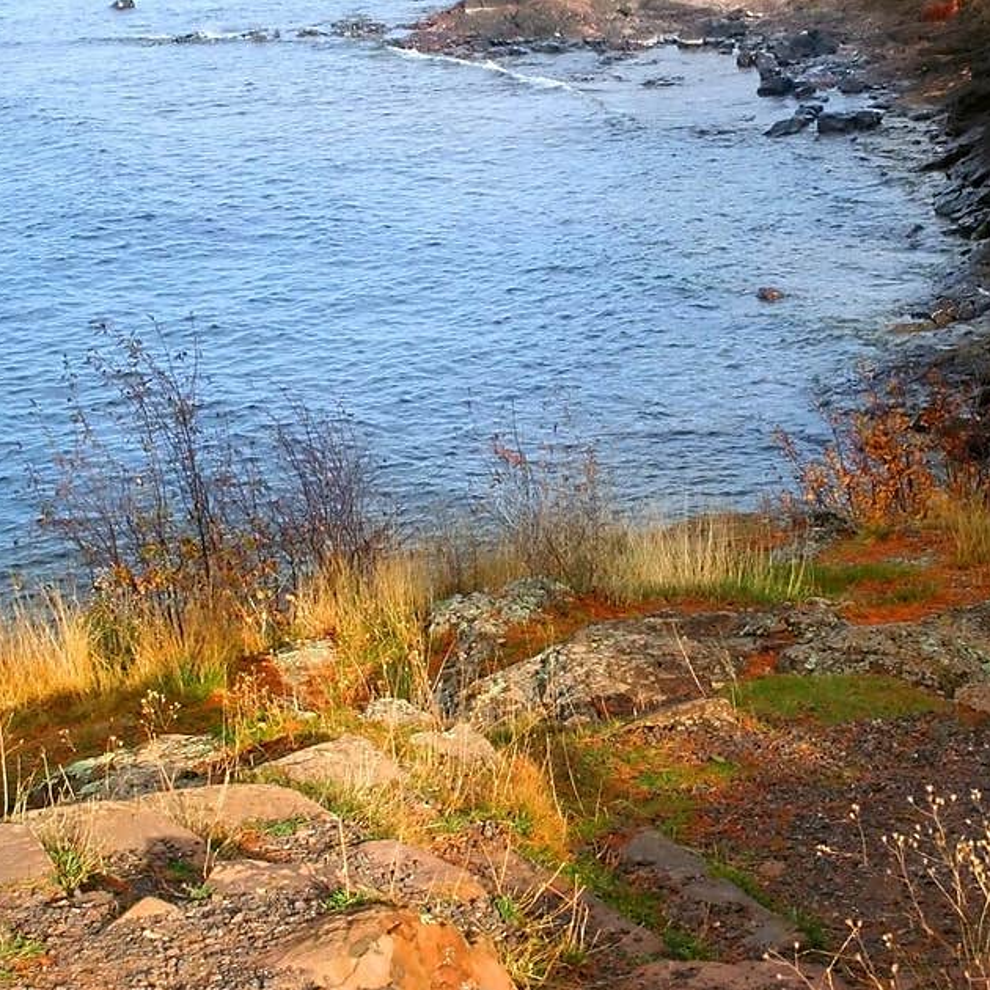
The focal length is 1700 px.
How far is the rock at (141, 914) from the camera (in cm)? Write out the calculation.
Edges: (110, 925), (180, 909)
True size ≈ 25.3 cm
Size in pixels = sqrt((180 - 110)^2 + (925 - 909)^2) = 72 px
Distance = focal length * true size / size in pixels = 1700 * 25.3 / 72 = 597.4 cm
